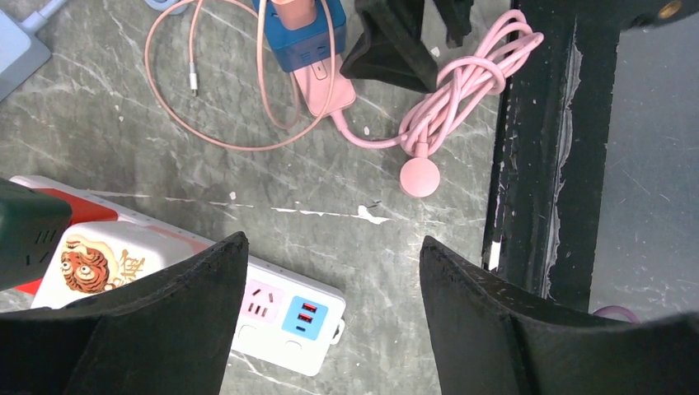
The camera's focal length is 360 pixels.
Quick one: the white power strip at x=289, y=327 relative to the gripper fingertips, in centimetres, axes x right, y up, z backward?
(-4.6, -9.6, -16.7)
I'm trying to figure out where the blue cube socket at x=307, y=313 is compared to the tips of the gripper fingers. Can you give me x, y, z in centimetres? The axes follow the camera: x right, y up, z backward.
(-3.1, -8.4, -16.9)
